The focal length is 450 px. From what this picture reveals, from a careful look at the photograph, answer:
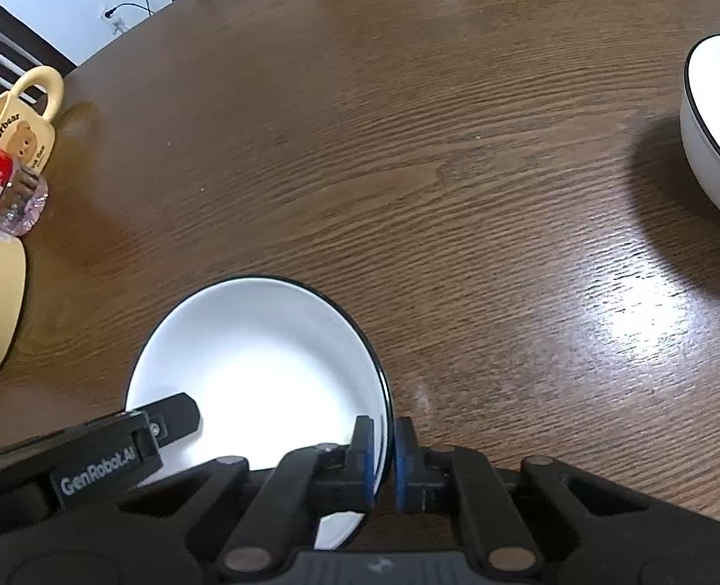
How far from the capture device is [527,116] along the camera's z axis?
0.218 meters

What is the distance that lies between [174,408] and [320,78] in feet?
0.723

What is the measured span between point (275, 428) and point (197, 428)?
3.2cm

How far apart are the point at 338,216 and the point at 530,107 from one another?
4.79 inches

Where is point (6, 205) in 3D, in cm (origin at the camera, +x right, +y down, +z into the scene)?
(-30.7, -8.0, 29.4)

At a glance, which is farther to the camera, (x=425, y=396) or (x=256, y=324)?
(x=425, y=396)

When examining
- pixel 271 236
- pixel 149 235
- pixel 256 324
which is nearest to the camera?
pixel 256 324

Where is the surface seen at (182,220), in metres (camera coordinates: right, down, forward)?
(-0.112, -0.046, 0.265)

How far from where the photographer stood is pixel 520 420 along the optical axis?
17.5 cm

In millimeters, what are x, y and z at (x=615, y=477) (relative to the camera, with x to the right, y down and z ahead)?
(108, 77, 156)

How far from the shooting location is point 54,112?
1.211ft

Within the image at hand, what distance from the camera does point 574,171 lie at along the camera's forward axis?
0.201 metres

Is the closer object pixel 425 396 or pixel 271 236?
pixel 425 396

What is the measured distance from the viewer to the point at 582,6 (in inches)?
9.19

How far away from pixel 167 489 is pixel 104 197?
302 mm

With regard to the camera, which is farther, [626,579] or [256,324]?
[256,324]

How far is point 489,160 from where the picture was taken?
0.216 metres

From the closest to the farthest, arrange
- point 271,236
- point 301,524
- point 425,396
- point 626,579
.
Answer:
point 626,579 → point 301,524 → point 425,396 → point 271,236

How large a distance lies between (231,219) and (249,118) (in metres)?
0.077

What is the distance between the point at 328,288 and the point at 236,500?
0.148 meters

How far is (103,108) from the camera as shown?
13.80 inches

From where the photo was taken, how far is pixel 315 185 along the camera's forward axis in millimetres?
241

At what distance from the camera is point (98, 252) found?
0.934 ft
